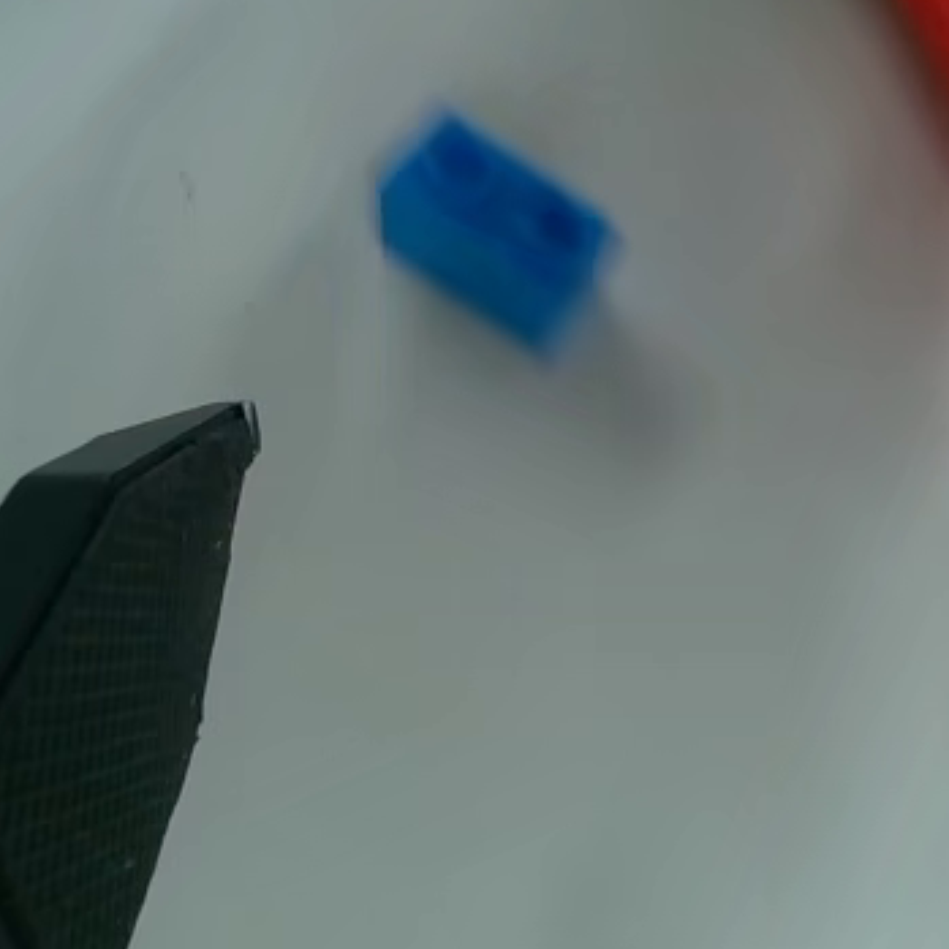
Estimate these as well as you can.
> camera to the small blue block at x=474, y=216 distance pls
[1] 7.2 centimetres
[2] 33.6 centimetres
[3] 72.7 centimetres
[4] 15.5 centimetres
4
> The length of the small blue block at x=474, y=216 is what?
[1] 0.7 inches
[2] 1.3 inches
2
